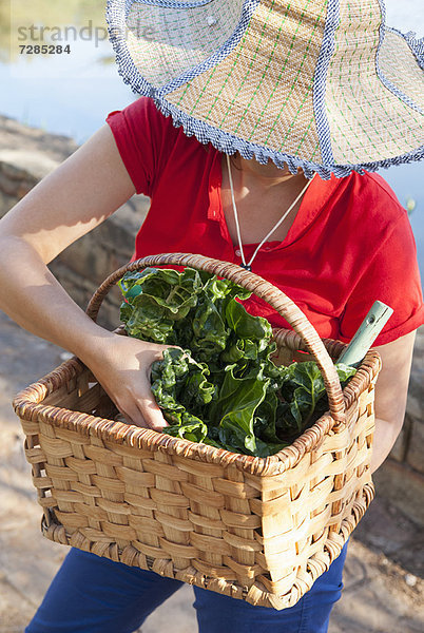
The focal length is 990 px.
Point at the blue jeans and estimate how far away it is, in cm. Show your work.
Pixel: (142, 592)
Edge pixels: (44, 598), (332, 605)
Apparent size = sqrt((332 - 44)^2 + (605 - 598)^2) = 288 px
Actual size ≈ 44.8 cm
Depth = focal length * actual size / apparent size = 990 * 44.8 / 288 = 154.0 cm
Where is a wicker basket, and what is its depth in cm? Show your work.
Pixel: (204, 482)
Edge pixels: (26, 457), (371, 485)
Apparent size = sqrt((371 - 26)^2 + (485 - 457)^2) = 346 px
Actual size ≈ 44.3 cm
Depth = focal length * actual size / apparent size = 990 * 44.3 / 346 = 126.8 cm
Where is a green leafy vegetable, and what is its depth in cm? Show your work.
Pixel: (219, 363)
Edge pixels: (127, 274), (293, 437)
Apparent size = sqrt((293 - 127)^2 + (437 - 274)^2) = 233 px
Actual size ≈ 30.9 cm
Depth = focal length * actual size / apparent size = 990 * 30.9 / 233 = 131.3 cm
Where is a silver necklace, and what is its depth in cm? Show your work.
Pixel: (273, 228)
Edge pixels: (228, 155), (247, 269)
Apparent size = sqrt((247 - 228)^2 + (269 - 155)^2) = 116 px
Actual size ≈ 17.0 cm
Depth = focal length * actual size / apparent size = 990 * 17.0 / 116 = 145.1 cm
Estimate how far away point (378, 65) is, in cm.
135.8
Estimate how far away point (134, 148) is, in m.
1.492
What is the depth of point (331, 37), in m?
1.274
